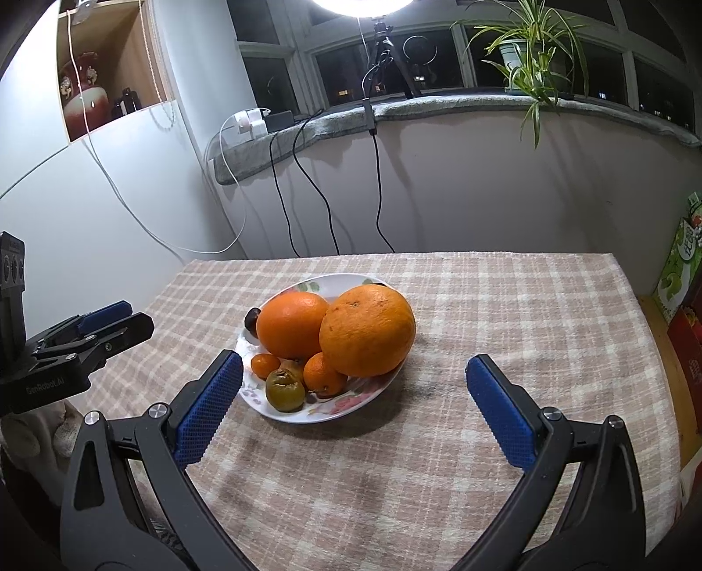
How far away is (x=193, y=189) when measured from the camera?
563mm

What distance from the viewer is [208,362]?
0.961 ft

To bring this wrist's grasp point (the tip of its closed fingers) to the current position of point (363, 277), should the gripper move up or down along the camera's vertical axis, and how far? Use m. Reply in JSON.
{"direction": "up", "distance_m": 0.037}

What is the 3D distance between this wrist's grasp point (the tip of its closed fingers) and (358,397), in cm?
7.9

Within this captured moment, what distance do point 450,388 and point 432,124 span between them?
40.3 centimetres

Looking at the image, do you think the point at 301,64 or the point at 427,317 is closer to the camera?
the point at 427,317

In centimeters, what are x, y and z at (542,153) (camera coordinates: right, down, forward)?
(33.1, -21.6, 34.9)

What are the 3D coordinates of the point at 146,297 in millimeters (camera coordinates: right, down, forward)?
(-441, 41, 453)

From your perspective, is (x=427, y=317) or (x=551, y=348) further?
(x=427, y=317)

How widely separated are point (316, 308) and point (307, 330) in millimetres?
20

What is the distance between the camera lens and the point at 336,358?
0.590ft

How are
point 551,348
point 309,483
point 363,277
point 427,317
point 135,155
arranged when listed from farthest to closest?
1. point 135,155
2. point 363,277
3. point 427,317
4. point 551,348
5. point 309,483

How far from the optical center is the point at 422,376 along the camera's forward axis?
218mm

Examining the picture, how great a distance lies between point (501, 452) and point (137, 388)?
43.2cm

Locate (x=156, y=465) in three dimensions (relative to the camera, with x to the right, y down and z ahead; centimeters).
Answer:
(-4.9, 4.6, 4.1)

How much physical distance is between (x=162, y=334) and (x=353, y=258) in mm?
336

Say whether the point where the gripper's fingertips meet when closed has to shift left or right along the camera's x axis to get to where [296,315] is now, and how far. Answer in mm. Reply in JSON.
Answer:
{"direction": "left", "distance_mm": 50}

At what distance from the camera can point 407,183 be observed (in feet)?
1.573

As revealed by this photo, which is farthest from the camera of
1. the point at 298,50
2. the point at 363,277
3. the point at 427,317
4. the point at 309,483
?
the point at 298,50

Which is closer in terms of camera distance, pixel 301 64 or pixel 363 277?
pixel 363 277

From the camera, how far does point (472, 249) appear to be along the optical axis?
51.9 centimetres

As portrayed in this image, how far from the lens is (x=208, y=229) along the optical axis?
623mm

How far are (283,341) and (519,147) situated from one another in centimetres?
46.5

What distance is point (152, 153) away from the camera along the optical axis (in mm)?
434

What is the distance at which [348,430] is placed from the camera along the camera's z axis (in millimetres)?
192

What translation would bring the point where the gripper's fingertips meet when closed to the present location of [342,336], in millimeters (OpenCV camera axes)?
(-8, 2, 47)

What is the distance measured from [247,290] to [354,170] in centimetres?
29.6
